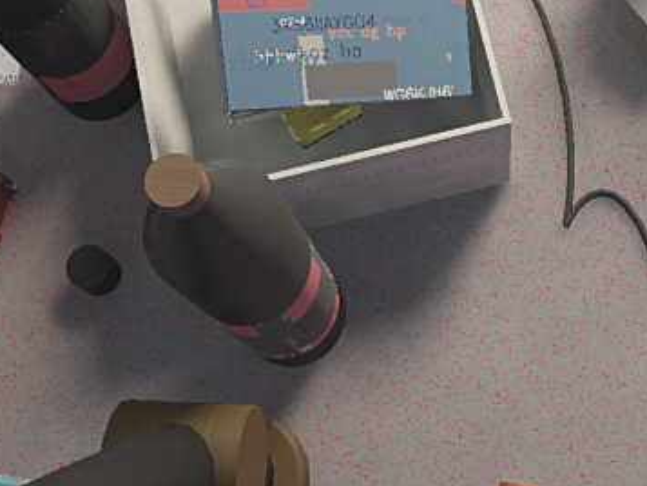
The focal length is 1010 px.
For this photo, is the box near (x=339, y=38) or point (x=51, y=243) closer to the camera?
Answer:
The box near (x=339, y=38).
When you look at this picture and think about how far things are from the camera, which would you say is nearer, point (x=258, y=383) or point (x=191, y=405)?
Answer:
Point (x=191, y=405).
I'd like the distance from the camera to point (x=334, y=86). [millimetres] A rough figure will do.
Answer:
726 mm.
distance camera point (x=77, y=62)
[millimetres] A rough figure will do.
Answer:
820 mm.
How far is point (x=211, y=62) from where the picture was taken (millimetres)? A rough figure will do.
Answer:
908 mm.
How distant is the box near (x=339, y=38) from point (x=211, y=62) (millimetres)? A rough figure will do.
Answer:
214 mm.
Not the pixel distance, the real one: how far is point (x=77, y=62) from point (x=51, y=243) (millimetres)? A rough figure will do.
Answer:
161 mm.
